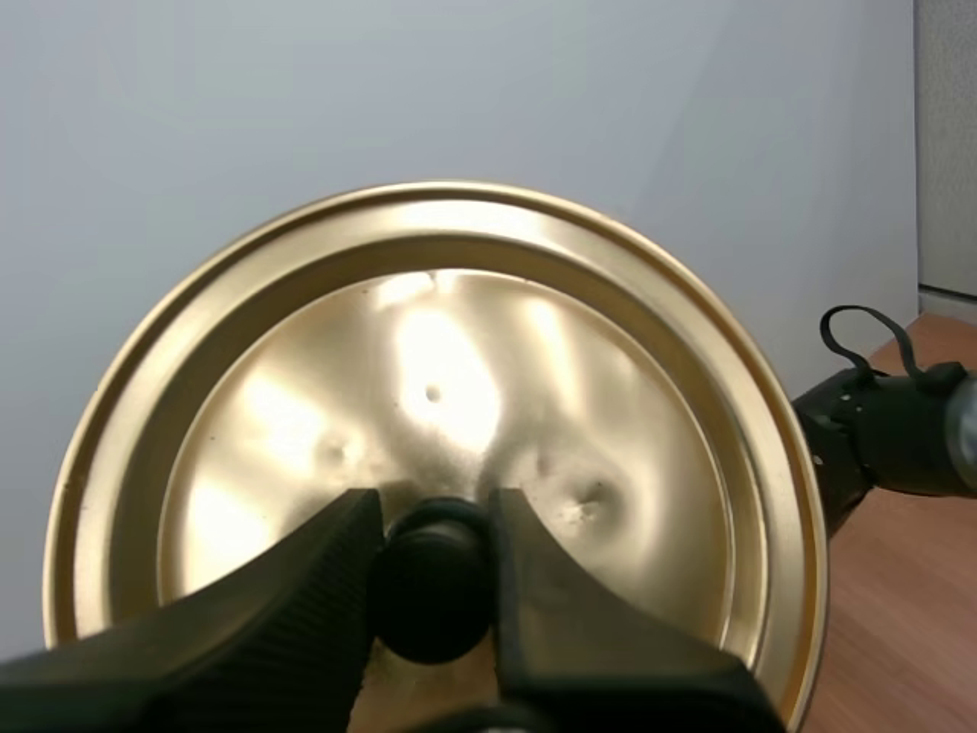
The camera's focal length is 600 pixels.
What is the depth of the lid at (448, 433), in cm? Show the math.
Physical size ≈ 16.9 cm
Edge pixels: (96, 394), (812, 475)
Size in the image = √((812 - 96)² + (475 - 394)²) = 721 px
Distance from the camera = focal length × physical size / size in the image = 600 × 16.9 / 721 = 14.1 cm
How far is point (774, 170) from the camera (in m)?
0.575
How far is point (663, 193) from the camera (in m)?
0.520
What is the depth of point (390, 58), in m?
0.377
